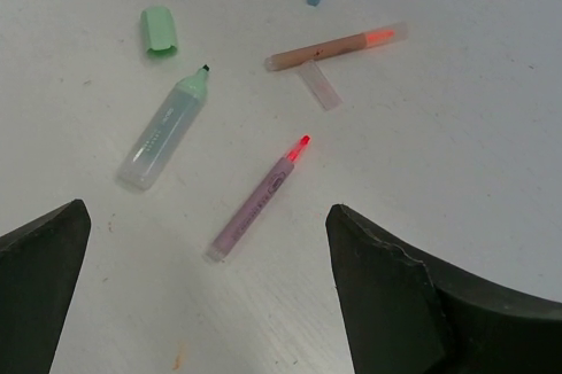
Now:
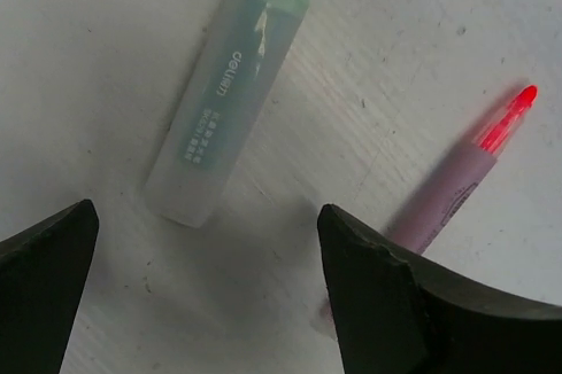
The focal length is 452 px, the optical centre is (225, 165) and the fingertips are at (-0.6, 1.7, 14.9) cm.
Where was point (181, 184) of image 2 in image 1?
[138, 163]
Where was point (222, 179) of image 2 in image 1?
[160, 166]
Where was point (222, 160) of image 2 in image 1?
[160, 154]
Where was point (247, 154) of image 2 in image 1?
[173, 162]
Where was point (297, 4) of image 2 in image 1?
[201, 97]
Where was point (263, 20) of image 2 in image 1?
[185, 99]
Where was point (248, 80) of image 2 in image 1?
[176, 122]
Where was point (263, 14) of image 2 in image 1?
[186, 97]
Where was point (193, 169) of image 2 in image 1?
[146, 154]
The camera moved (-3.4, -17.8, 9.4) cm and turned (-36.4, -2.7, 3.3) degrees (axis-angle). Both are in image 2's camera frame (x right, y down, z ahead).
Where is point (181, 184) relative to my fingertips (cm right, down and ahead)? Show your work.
In image 1: (138, 163)
Lens distortion: small
Without the rotation = (138, 163) rotated by (36.4, 2.7, -3.3) degrees = (133, -163)
Disparity in y = -163 - 184 = -347 px
Pixels from centre = -163 - 165 = -328 px
Depth = (focal length * move down - pixels from centre * move ahead) / disparity = (452 * (-17.8) - (-328) * 9.4) / (-347) = (-8045.6 - (-3083.2)) / (-347) = -4962.4 / (-347) = 14.3 cm
Right of the camera = (x - centre x) * depth / focal length = (181 - 225) * 14.3 / 452 = -1.4 cm
Down from the camera = (y - centre y) * depth / focal length = (184 - 165) * 14.3 / 452 = 0.6 cm
From the fingertips = (right, down, depth) - fingertips = (-1.4, 0.6, 14.3) - (-0.6, 1.7, 14.9) = (-0.8, -1.1, -0.6) cm
Between the fingers? maybe
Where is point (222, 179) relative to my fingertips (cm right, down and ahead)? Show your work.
In image 1: (160, 166)
Lens distortion: small
Without the rotation = (160, 166) rotated by (36.4, 2.7, -3.3) degrees = (160, -161)
Disparity in y = -161 - 179 = -340 px
Pixels from centre = -161 - 165 = -326 px
Depth = (focal length * move down - pixels from centre * move ahead) / disparity = (452 * (-17.8) - (-326) * 9.4) / (-340) = (-8045.6 - (-3064.4)) / (-340) = -4981.2 / (-340) = 14.7 cm
Right of the camera = (x - centre x) * depth / focal length = (222 - 225) * 14.7 / 452 = -0.1 cm
Down from the camera = (y - centre y) * depth / focal length = (179 - 165) * 14.7 / 452 = 0.5 cm
From the fingertips = (right, down, depth) - fingertips = (-0.1, 0.5, 14.7) - (-0.6, 1.7, 14.9) = (0.5, -1.2, -0.2) cm
Between the fingers? maybe
